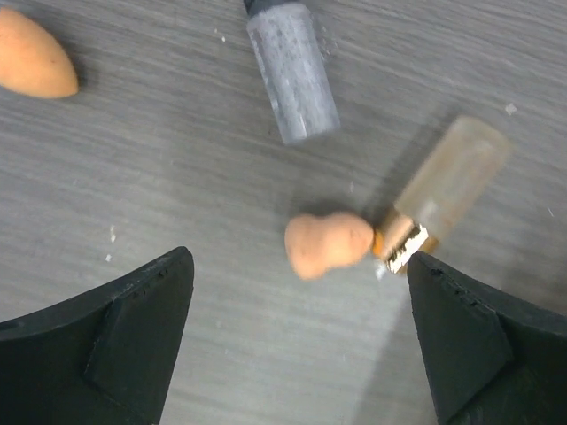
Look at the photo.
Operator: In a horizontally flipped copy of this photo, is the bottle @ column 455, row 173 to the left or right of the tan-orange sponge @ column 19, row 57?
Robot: Left.
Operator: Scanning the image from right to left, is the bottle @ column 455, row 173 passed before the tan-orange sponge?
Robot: Yes.
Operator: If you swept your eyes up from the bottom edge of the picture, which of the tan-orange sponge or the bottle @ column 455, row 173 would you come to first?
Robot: The bottle.
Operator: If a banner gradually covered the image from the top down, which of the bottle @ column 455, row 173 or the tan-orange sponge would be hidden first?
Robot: The tan-orange sponge.
